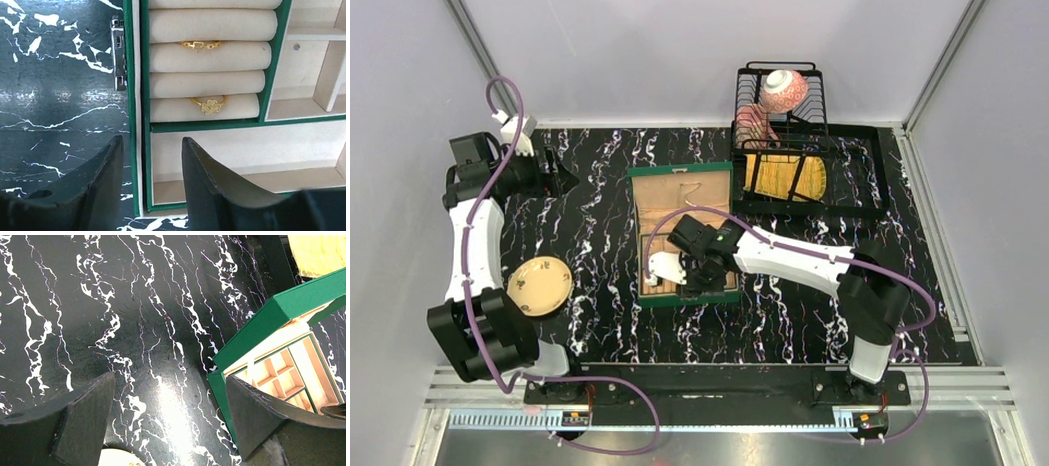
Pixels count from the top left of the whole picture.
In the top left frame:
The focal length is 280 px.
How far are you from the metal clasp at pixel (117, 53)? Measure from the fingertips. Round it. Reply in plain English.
The metal clasp at pixel (117, 53) lies roughly 5 cm from the fingertips.
